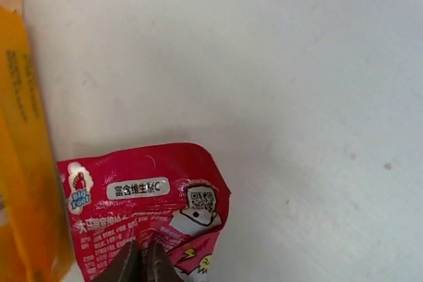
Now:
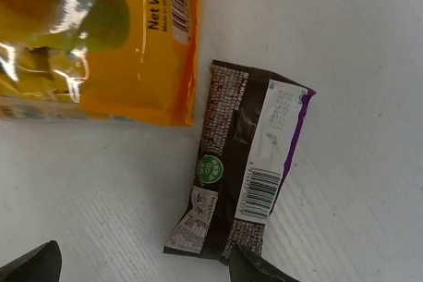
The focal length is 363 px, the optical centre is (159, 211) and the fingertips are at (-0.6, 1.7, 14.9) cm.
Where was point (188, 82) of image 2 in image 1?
[19, 263]
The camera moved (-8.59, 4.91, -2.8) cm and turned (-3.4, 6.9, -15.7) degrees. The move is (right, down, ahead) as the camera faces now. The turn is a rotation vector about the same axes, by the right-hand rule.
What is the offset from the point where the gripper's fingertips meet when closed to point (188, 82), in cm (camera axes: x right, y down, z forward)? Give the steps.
In image 1: (19, 263)
Lens distortion: small
Corrected for the turn = (19, 263) rotated by (3.4, -6.9, 15.7) degrees = (-39, 196)
Parallax in x = -39 - 188 = -227 px
Pixels from centre = -39 - 159 = -198 px
Depth = (focal length * move right - pixels from centre * move ahead) / parallax = (363 * (-8.59) - (-198) * (-2.8)) / (-227) = (-3118.17 - 554.4) / (-227) = -3672.57 / (-227) = 16.2 cm
Right of the camera = (x - centre x) * depth / focal length = (188 - 159) * 16.2 / 363 = 1.3 cm
Down from the camera = (y - centre y) * depth / focal length = (82 - 211) * 16.2 / 363 = -5.8 cm
Offset = (right, down, depth) - fingertips = (1.3, -5.8, 16.2) - (-0.6, 1.7, 14.9) = (1.9, -7.5, 1.3) cm
Between the fingers? no
